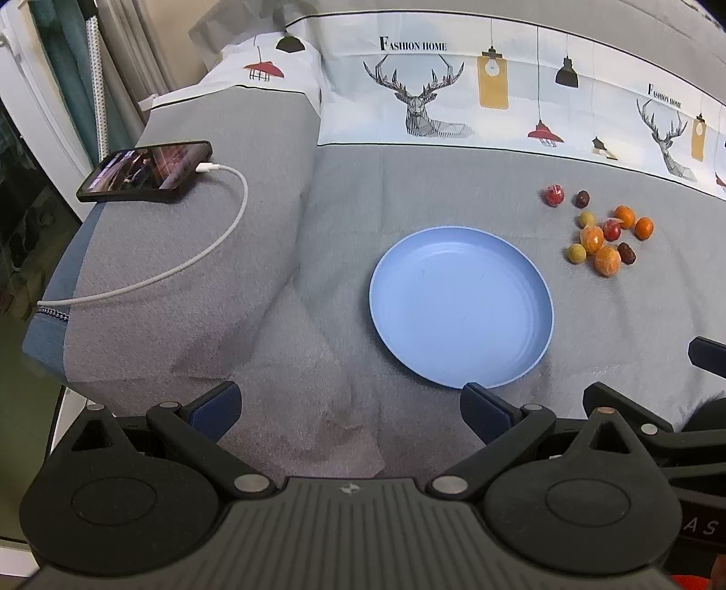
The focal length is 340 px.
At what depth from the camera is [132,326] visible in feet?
0.669

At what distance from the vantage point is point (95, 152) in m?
0.623

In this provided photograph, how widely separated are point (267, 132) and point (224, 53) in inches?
11.94

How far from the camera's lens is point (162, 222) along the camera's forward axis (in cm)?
25.0

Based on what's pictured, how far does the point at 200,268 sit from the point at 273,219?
0.095 metres

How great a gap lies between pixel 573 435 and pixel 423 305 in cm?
28.2

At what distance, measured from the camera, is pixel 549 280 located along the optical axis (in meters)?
0.365

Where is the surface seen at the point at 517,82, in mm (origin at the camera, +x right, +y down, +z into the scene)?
(322, -435, 503)

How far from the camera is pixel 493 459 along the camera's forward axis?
68 millimetres

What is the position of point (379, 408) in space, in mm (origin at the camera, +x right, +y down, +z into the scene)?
(24, 99, 306)

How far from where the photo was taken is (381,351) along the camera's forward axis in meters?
0.335

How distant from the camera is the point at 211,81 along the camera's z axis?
0.396 metres

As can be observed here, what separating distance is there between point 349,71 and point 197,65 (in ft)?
1.774

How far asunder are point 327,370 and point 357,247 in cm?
17.2

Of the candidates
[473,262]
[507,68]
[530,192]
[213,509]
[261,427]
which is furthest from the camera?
[507,68]

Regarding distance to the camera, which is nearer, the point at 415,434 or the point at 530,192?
the point at 415,434

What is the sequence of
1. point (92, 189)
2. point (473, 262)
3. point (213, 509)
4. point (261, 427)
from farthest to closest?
point (473, 262) > point (92, 189) > point (261, 427) > point (213, 509)

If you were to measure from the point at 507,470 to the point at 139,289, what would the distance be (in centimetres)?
25.2

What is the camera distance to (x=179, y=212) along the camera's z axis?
259 mm

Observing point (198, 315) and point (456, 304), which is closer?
point (198, 315)

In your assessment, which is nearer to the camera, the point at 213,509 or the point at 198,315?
the point at 213,509

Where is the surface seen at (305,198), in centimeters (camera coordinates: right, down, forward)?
(-5.7, -12.2, 37.6)

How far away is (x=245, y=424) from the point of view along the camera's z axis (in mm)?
220
